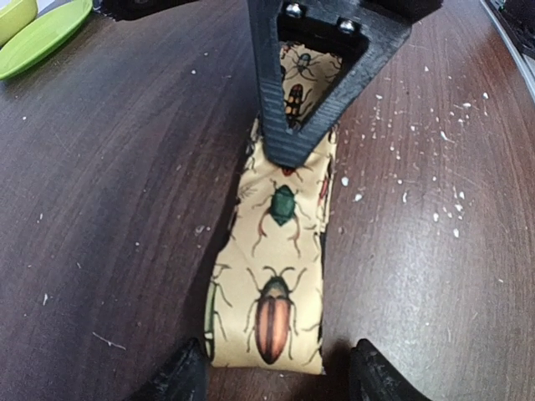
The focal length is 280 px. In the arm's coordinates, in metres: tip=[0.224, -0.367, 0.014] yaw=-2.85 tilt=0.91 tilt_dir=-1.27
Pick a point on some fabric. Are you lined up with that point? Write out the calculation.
Fabric: at (264, 302)
Spot straight below the gripper: (277, 354)
Offset right in the image ≈ -0.003 m
Offset up in the image ≈ 0.017 m
Image right, in the arm's axes = (cos(yaw), sin(yaw)) = (cos(-2.85), sin(-2.85)) = (-0.958, -0.287)
Image up, in the arm's axes = (-sin(yaw), cos(yaw)) = (0.287, -0.958)
Move = offset right × image right + offset up × image up = -0.003 × (-0.958, -0.287) + 0.017 × (0.287, -0.958) = (0.008, -0.015) m
New position = tip + move = (0.224, -0.367) + (0.008, -0.015) = (0.232, -0.382) m
Distance to move = √(0.008² + (-0.015)²) = 0.017 m
Lined up (within 0.02 m)? 0.017 < 0.02, so yes
